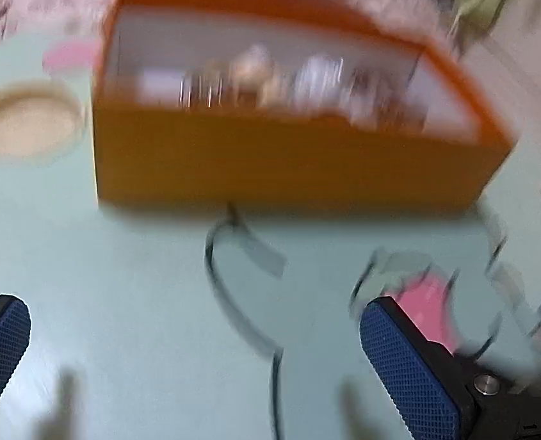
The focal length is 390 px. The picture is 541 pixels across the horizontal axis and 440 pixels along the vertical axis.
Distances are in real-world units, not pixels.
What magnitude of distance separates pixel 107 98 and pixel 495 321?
0.246 meters

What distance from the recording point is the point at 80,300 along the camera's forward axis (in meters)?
0.149

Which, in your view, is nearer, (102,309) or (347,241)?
(102,309)

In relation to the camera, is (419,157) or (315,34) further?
(315,34)

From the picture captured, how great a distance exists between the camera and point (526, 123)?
2.597 ft

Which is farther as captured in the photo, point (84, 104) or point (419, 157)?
point (84, 104)

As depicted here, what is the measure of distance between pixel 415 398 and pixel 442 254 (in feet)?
0.557

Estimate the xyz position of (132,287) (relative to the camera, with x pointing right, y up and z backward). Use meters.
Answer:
(-0.059, -0.030, -0.162)

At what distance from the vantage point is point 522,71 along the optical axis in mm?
788

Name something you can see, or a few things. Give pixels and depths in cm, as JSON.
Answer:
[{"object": "box", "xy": [298, 150], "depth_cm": 18.4}]

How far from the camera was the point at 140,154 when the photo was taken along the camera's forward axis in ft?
0.557

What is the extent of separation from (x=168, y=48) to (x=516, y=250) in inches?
11.91

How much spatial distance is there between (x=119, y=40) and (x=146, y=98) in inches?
4.85

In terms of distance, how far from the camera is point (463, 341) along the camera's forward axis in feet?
0.646

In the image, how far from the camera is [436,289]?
0.215 meters

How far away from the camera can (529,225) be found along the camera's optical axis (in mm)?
295

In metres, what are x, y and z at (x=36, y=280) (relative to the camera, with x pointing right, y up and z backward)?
(-0.099, -0.028, -0.147)

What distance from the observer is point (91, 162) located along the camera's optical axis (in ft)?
0.646
